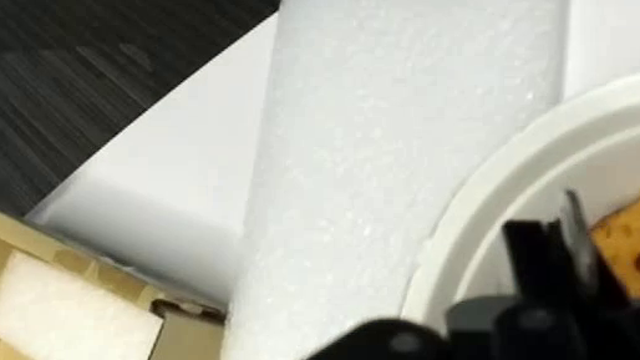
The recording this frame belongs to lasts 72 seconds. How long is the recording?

72 seconds

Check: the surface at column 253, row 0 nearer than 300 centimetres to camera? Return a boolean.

True

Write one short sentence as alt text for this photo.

A thick piece of white foam lies beside a round white dish on a dark surface.

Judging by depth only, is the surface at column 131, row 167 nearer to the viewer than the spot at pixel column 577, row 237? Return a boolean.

False

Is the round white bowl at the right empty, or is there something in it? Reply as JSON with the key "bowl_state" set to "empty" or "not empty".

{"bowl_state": "not empty"}

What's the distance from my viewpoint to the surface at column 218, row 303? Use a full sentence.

The camera sees the surface at column 218, row 303 at a depth of 34.8 centimetres.

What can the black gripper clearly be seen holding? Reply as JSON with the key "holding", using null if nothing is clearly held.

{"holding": null}

